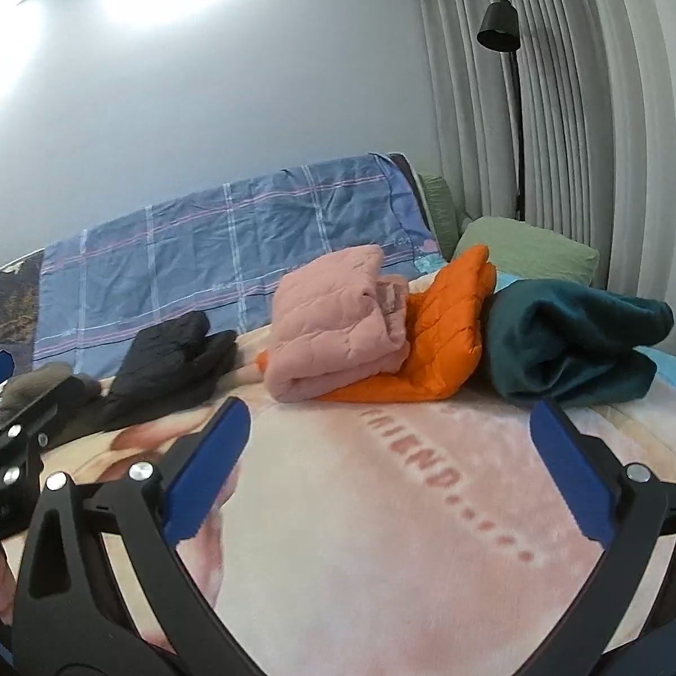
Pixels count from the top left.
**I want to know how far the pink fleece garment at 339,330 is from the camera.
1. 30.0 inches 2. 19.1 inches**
2

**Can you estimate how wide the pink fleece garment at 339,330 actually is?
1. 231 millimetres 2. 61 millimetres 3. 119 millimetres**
1

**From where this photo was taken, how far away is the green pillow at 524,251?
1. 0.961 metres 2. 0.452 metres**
1

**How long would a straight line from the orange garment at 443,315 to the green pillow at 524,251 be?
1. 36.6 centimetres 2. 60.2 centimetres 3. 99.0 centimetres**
2

